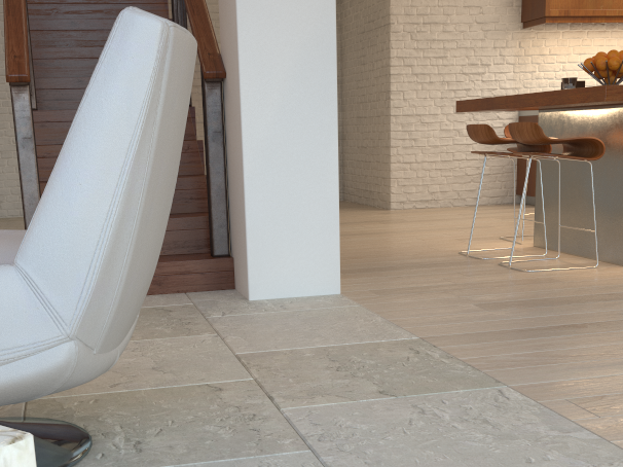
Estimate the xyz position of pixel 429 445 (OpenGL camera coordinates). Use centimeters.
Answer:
(29, -51, -214)

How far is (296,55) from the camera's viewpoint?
4130 mm

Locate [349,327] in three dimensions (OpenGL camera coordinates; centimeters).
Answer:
(15, -37, -353)

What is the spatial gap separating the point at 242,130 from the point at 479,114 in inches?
210

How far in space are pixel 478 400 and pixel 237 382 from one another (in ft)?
2.45

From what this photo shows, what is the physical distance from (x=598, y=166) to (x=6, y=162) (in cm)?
638

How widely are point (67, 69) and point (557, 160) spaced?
9.73 ft

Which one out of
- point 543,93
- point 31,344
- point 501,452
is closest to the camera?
point 31,344

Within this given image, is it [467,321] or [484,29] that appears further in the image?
[484,29]

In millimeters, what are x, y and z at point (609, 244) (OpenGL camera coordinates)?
(1637, -68, -5033)

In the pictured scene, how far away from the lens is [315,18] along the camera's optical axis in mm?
4138

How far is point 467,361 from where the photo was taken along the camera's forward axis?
2.95 metres

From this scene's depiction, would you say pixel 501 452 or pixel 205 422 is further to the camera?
pixel 205 422

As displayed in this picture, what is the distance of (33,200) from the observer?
4.27 m

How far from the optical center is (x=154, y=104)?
184cm

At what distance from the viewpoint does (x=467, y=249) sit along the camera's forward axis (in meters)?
5.80

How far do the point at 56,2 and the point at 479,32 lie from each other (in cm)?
435

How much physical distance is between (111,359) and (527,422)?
1.08m

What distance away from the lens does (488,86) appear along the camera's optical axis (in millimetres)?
9025

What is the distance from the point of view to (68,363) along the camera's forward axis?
69.7 inches

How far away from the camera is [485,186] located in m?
9.12

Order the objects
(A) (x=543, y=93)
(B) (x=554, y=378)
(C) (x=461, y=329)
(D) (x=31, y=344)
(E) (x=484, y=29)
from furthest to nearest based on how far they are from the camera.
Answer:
(E) (x=484, y=29) > (A) (x=543, y=93) > (C) (x=461, y=329) > (B) (x=554, y=378) > (D) (x=31, y=344)

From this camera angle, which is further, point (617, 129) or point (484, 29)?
point (484, 29)
